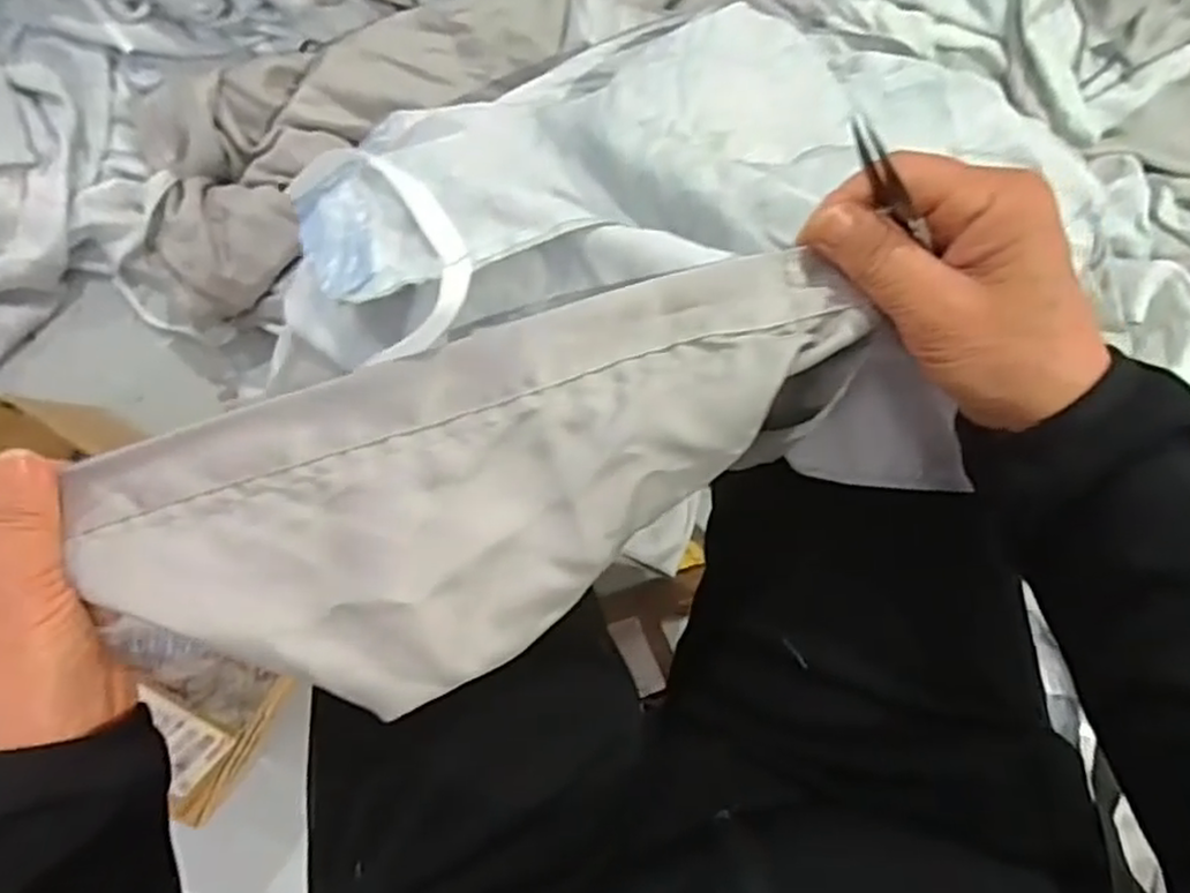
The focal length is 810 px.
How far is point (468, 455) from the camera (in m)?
0.296
